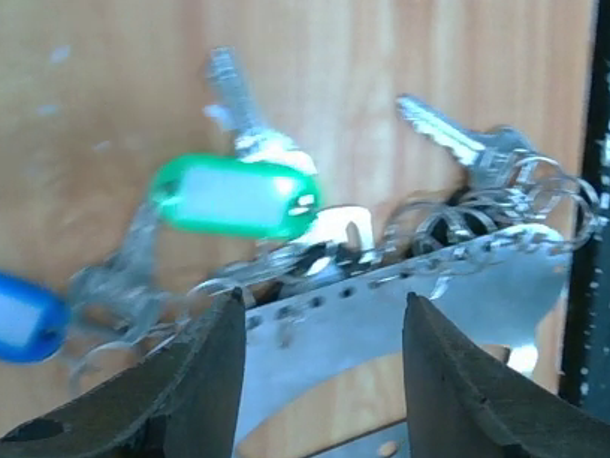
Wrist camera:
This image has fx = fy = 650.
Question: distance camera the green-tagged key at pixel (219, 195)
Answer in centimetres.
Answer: 18.0cm

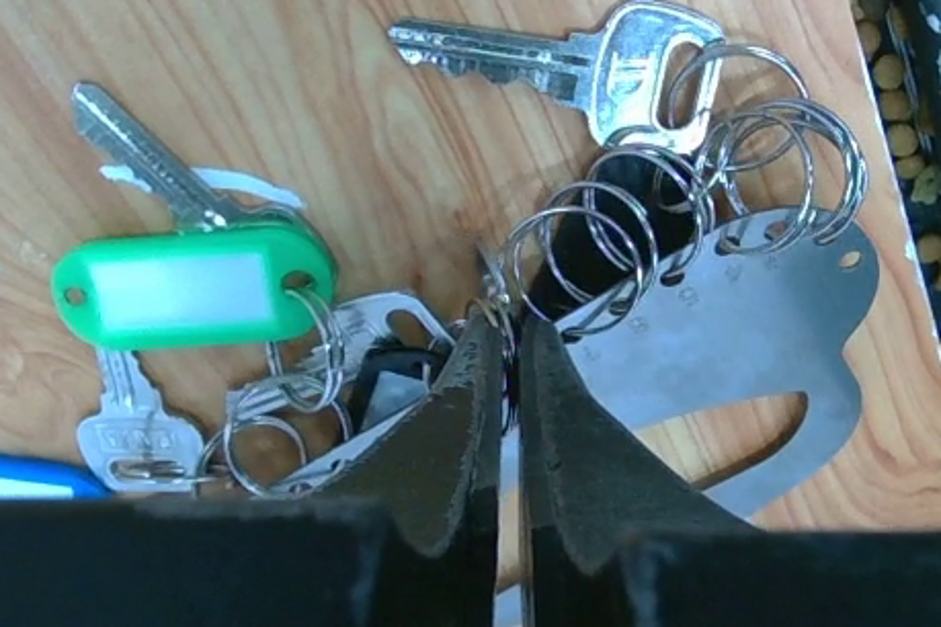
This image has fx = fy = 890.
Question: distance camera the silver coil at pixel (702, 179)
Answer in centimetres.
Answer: 15.1cm

